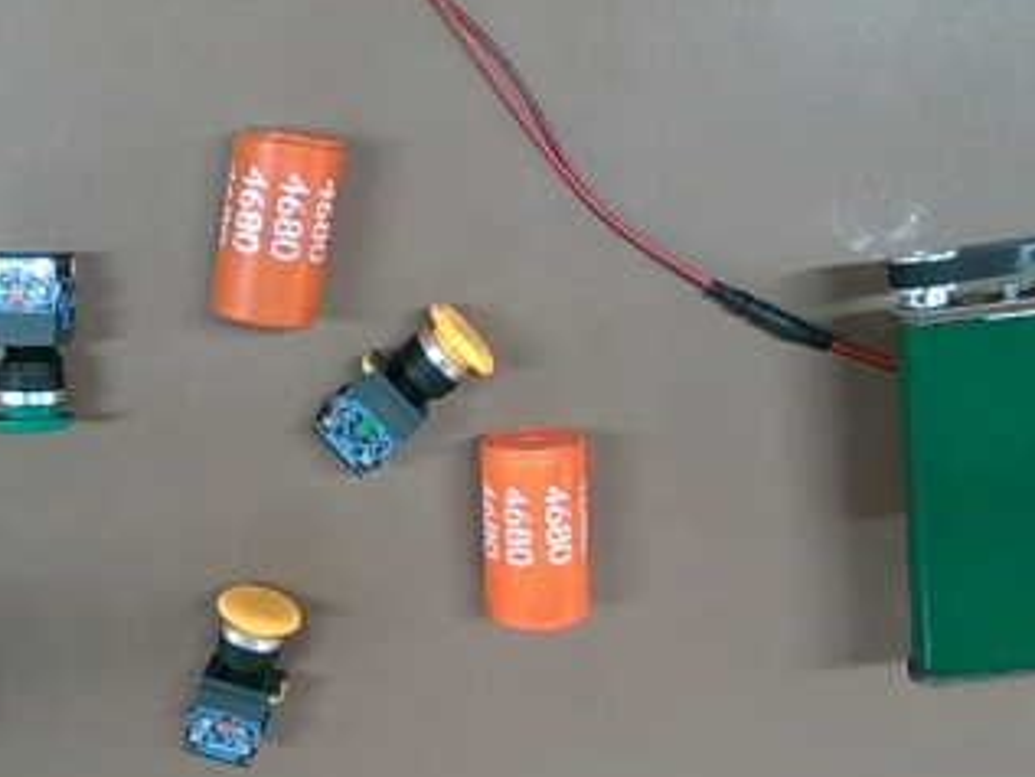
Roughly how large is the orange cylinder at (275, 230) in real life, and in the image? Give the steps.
Real size ≈ 8.2 cm
Edge pixels: (262, 326), (290, 132)
Apparent size = √((290 − 262)² + (326 − 132)²) = 196 px
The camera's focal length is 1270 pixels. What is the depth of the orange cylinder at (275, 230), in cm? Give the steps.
Depth = focal length × real size ÷ apparent size = 1270 × 8.2 ÷ 196 = 53.1 cm
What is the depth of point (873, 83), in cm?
53.9
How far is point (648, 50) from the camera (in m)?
0.539
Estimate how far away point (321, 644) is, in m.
0.603
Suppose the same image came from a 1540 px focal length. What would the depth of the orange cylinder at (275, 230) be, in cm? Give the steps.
Depth = focal length × real size ÷ apparent size = 1540 × 8.2 ÷ 196 = 64.4 cm
